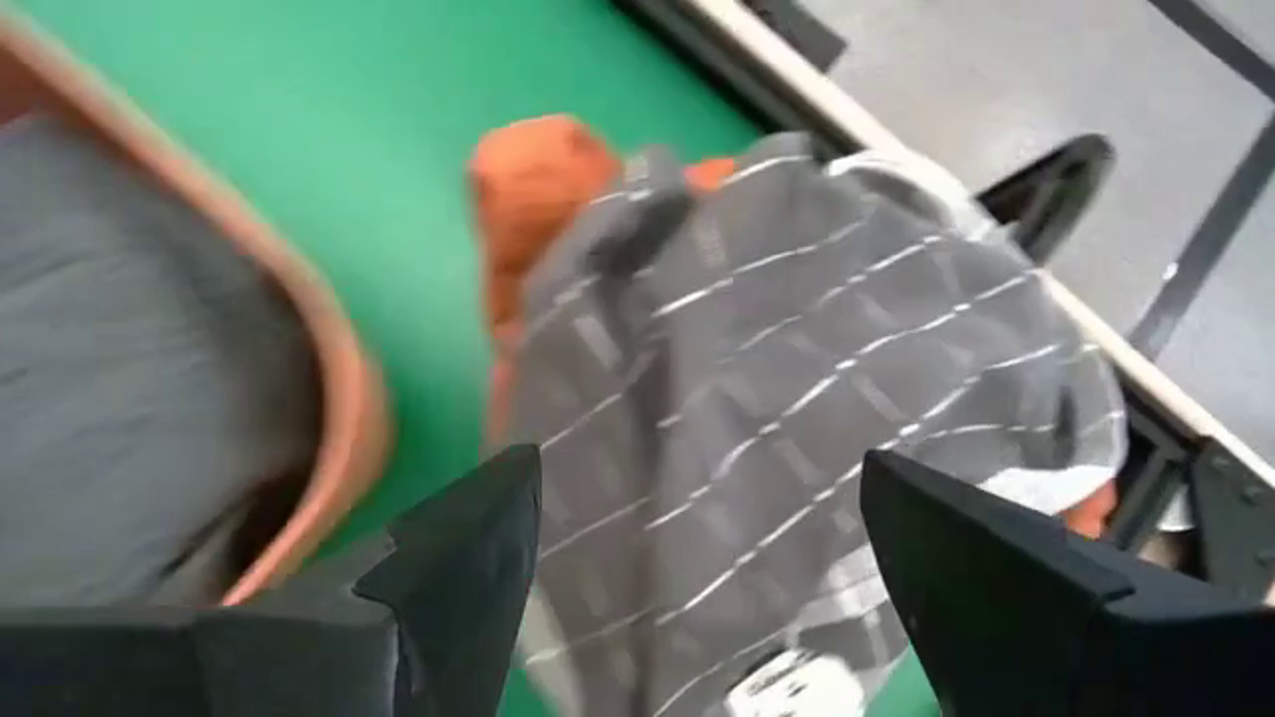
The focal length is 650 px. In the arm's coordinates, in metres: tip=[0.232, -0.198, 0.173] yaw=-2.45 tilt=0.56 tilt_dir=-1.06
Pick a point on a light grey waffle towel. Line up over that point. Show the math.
Light grey waffle towel: pixel (777, 329)
Where the gripper would land: (642, 478)
Error right in the image ~ 0.043 m
Error up in the image ~ 0.049 m
Image right, in the arm's axes = (cos(yaw), sin(yaw)) = (cos(-2.45), sin(-2.45)) = (-0.770, -0.638)
Image up, in the arm's axes = (-sin(yaw), cos(yaw)) = (0.638, -0.770)
Move = error right * image right + error up * image up = 0.043 * (-0.770, -0.638) + 0.049 * (0.638, -0.770) = (-0.002, -0.065) m
New position = tip + move = (0.232, -0.198) + (-0.002, -0.065) = (0.230, -0.263) m
Length of the move = sqrt((-0.002)**2 + (-0.065)**2) = 0.065 m
Lined up before moving (within 0.02 m)? 0.065 >= 0.02, so no
